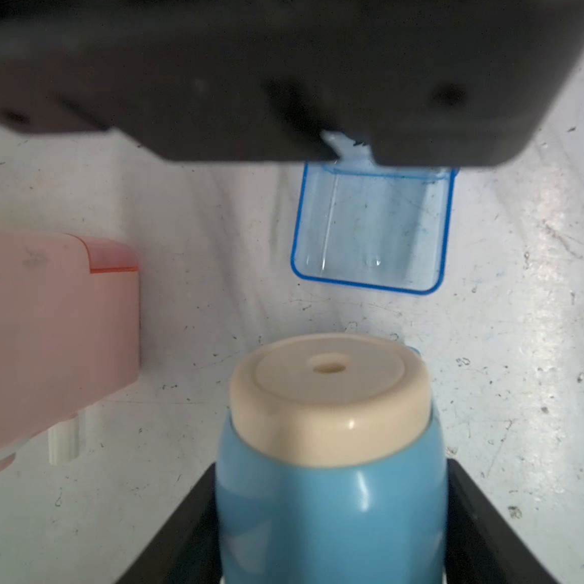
How far away does the blue cream-capped plastic pencil sharpener near 330,518 sit from the point where this was shot? I need it in centimeters. -> 6.0
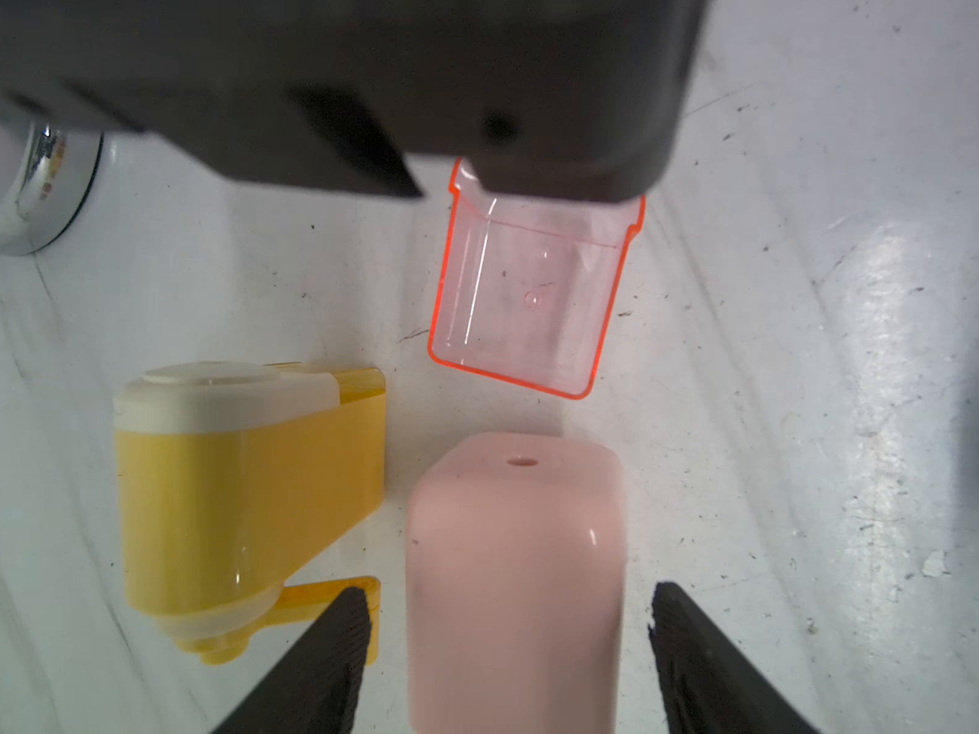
How far away does the yellow-and-white plastic pencil sharpener near 241,483 sit from the point where this was shot? I need it in centimeters. -> 11.6
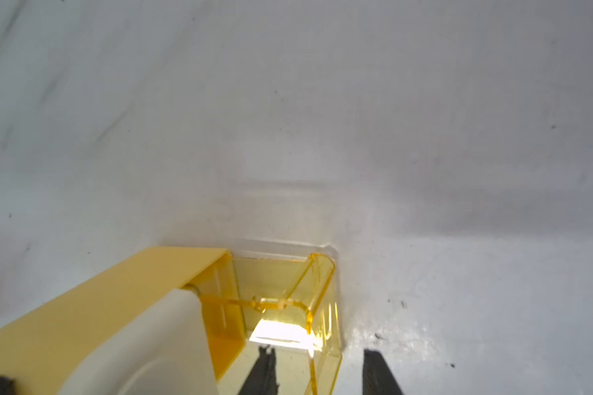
How far away does the yellow tray near 317,283 sit from the point where this was shot? I need it in centimeters. -> 13.5
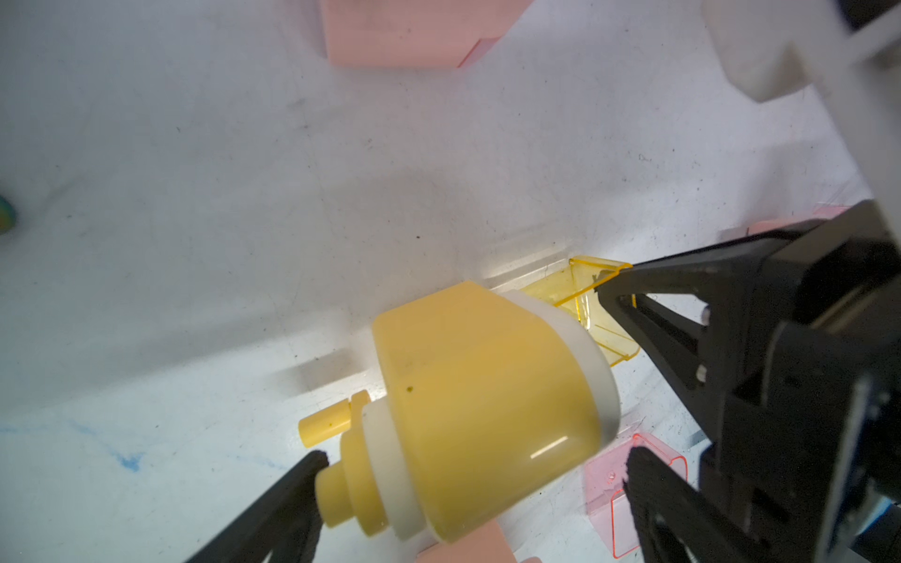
How far away does the yellow pencil sharpener near 487,390 sit from the point where this was shot? I need it in centimeters. -> 8.2
